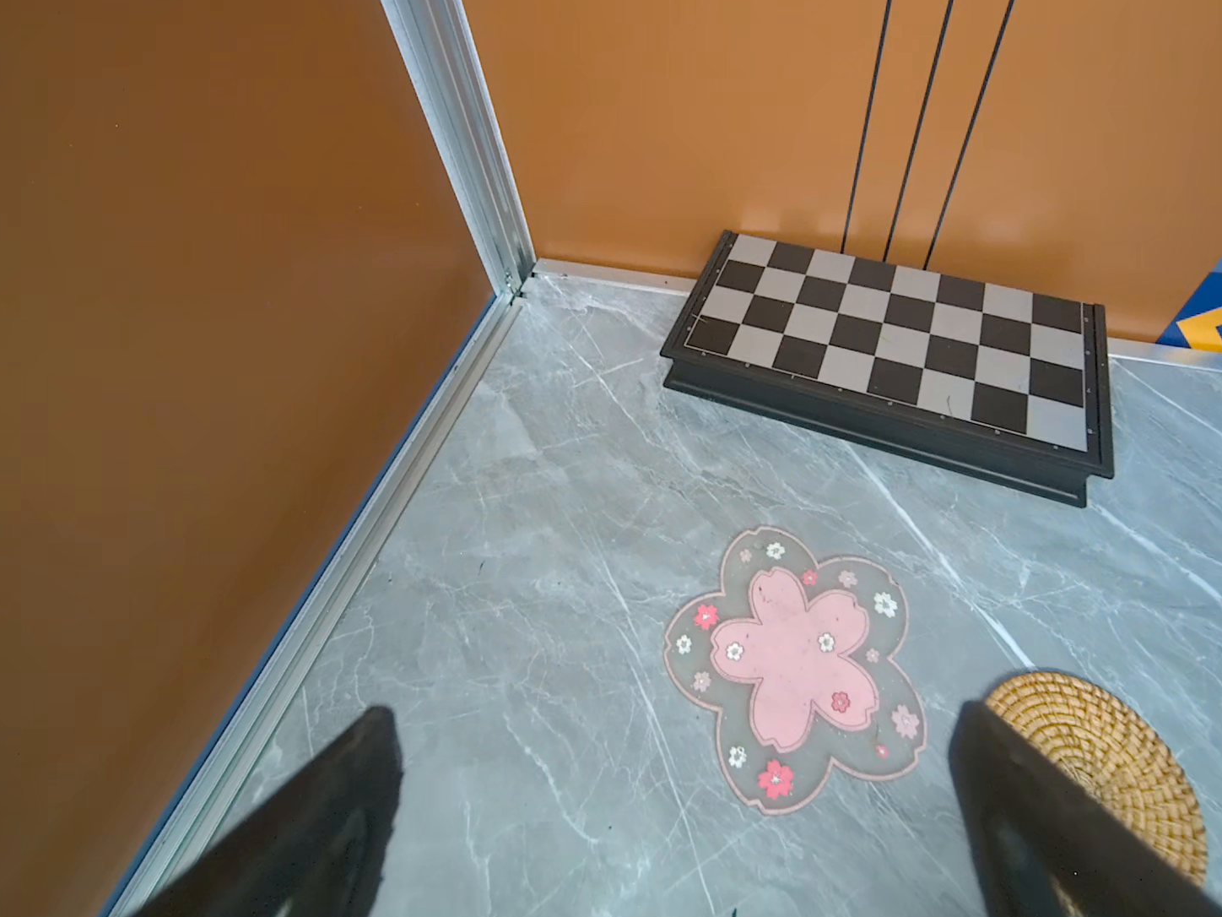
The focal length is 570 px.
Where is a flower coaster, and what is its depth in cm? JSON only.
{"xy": [777, 649], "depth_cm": 34.9}
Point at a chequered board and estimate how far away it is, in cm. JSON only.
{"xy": [941, 344], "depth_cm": 43.6}
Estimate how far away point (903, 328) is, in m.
0.448
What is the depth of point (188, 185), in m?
0.316
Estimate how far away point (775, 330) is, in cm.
45.7
